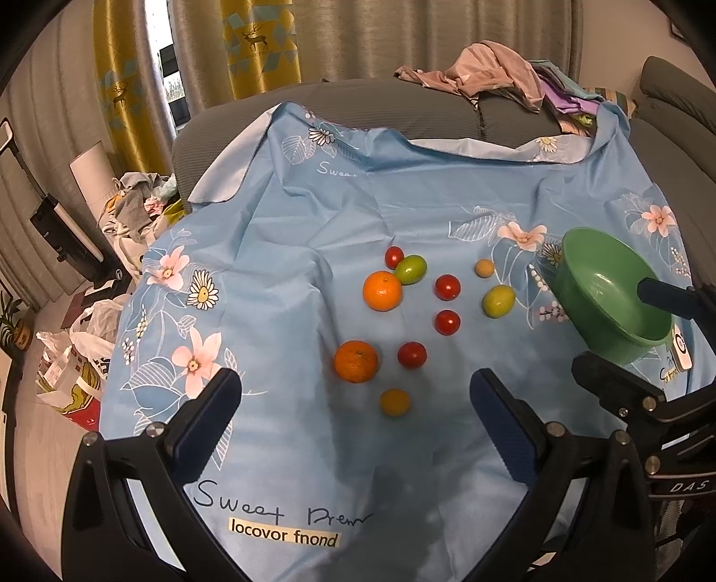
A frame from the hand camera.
The estimated distance from point (187, 265) to the blue floral cloth seen at (313, 215) is 22.4 cm.
The estimated distance from point (209, 151) to point (371, 447) is 64.1 cm.
The estimated distance from point (176, 364) to point (518, 464) is 34.9 cm.
The estimated distance from point (175, 475) to point (281, 412) is 20.1 cm.
The distance between the camera and the blue floral cloth seen at (313, 215) comes out to 45.0 cm.
Point (209, 151) is at a depth of 49.7 cm.
The distance between the camera and point (176, 364) comes out to 27.5 cm.
